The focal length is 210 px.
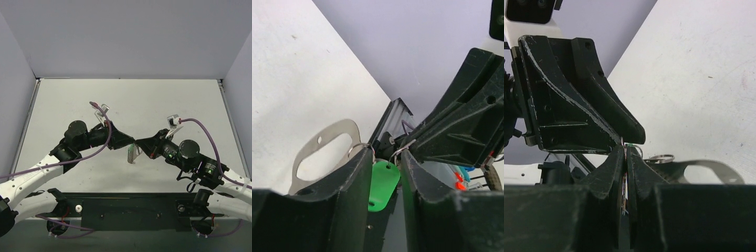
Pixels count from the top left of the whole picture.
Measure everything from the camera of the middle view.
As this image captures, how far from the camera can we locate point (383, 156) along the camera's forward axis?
55.8cm

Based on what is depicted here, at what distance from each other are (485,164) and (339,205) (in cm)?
17.1

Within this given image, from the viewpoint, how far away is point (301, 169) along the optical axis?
399mm

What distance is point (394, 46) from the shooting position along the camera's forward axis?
2.261ft

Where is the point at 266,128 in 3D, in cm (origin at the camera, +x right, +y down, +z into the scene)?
(-20.0, 0.4, 38.2)

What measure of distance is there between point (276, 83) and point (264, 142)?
0.437 feet

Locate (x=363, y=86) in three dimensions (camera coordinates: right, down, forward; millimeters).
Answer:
(-43, -124, 662)

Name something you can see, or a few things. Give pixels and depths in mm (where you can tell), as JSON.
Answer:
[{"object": "green plastic tag", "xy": [382, 180], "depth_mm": 177}, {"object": "silvery bottle-opener plate", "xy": [324, 152], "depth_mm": 453}, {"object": "thin wire keyring", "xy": [356, 149]}]

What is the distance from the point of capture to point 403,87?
76.7 centimetres

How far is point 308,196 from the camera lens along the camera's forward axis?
0.067 meters

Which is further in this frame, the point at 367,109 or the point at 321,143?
the point at 367,109

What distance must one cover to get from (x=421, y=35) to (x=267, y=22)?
0.422 metres

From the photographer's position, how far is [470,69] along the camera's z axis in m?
0.180

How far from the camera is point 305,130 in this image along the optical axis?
439 mm

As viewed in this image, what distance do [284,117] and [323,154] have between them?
0.353 ft

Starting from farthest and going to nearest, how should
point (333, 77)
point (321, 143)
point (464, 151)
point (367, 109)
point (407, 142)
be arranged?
point (367, 109)
point (333, 77)
point (321, 143)
point (464, 151)
point (407, 142)

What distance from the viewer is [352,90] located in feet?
2.004

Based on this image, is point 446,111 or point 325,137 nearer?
point 446,111
